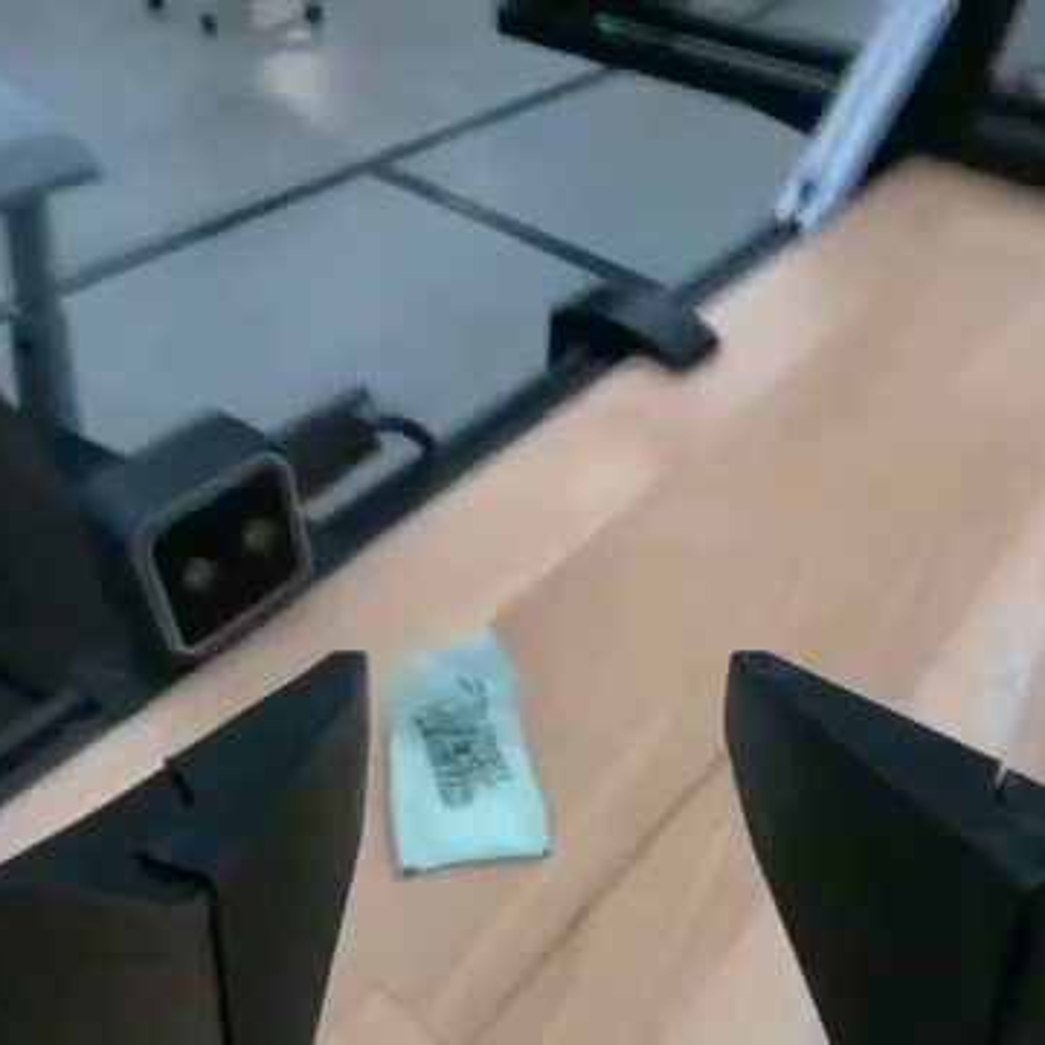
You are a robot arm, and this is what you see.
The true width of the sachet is 0.03 m.
